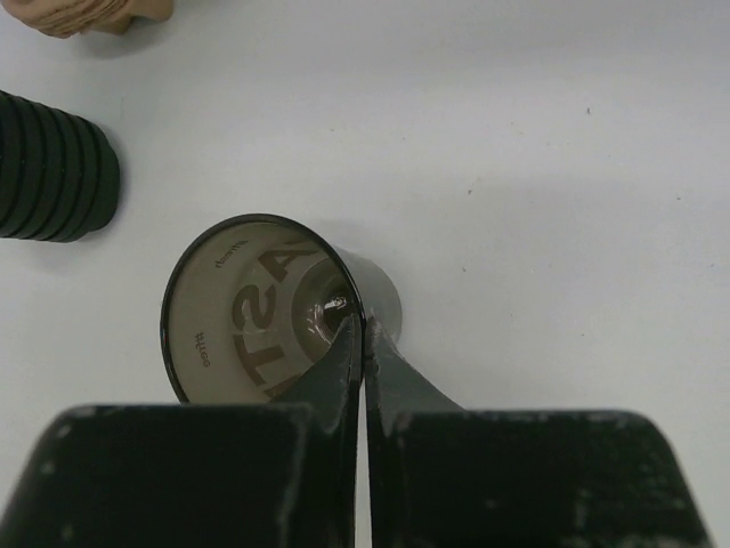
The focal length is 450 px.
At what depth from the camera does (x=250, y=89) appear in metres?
0.275

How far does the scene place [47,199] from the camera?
267mm

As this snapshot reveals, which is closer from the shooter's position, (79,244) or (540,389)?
(540,389)

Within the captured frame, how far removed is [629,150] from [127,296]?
0.318 m

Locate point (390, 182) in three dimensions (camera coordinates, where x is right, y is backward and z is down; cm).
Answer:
(1.2, -24.1, -5.1)

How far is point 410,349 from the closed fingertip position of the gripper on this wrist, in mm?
93

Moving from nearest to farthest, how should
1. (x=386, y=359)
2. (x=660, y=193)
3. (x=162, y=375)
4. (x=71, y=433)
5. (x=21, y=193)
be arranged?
(x=71, y=433) < (x=386, y=359) < (x=660, y=193) < (x=21, y=193) < (x=162, y=375)

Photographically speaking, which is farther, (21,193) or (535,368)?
(21,193)

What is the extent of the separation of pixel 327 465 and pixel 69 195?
0.991 feet

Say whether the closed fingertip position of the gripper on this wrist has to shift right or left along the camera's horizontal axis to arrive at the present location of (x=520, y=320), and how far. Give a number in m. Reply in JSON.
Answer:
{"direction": "right", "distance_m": 0.076}

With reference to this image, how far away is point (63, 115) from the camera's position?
0.932 feet

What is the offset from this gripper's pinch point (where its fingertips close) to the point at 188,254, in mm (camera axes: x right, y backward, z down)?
(-68, -23, -27)

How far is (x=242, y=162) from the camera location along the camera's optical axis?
0.277 metres

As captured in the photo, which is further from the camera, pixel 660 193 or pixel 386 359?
pixel 660 193

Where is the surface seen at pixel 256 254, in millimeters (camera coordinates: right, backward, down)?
(-50, -197, -10)

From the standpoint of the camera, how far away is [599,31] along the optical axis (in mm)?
204

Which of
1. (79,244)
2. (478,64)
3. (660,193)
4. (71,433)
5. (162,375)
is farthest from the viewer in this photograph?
(79,244)

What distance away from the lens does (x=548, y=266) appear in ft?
0.695

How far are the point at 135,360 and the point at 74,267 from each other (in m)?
0.090

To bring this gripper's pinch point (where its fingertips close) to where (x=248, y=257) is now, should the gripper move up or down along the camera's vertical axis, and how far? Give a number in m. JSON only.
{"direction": "up", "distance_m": 0.026}

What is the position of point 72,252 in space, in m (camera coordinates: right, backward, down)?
(-0.224, -0.334, -0.019)

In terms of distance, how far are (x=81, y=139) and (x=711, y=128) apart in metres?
0.345

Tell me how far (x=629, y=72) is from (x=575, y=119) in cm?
2.9

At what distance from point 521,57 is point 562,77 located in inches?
0.88

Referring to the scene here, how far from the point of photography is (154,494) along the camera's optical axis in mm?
31

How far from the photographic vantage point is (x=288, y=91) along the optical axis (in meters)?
0.265

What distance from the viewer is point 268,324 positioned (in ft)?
0.715
